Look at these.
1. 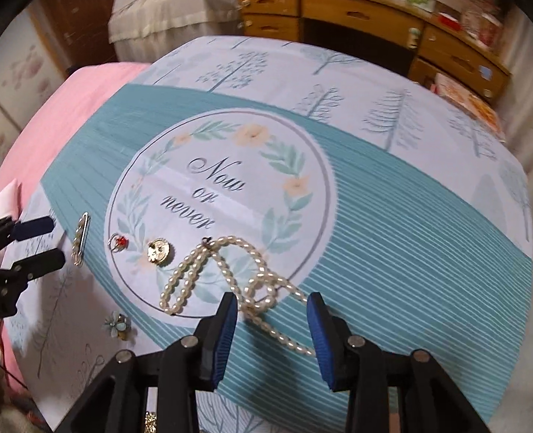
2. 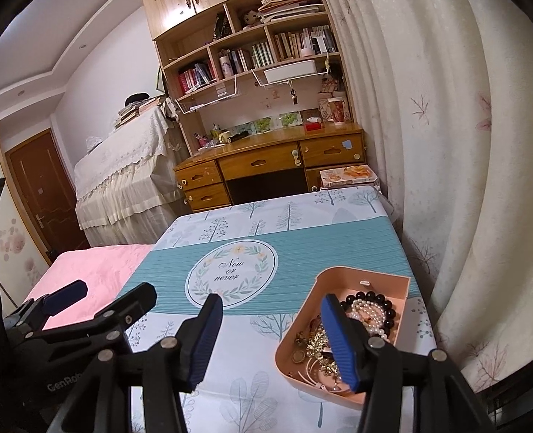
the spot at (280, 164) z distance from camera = 1239 mm
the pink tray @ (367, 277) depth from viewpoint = 292 mm
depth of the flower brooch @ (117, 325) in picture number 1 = 132 mm
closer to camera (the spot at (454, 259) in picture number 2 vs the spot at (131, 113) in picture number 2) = the spot at (454, 259) in picture number 2
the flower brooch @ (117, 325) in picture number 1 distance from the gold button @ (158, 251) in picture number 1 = 70 mm
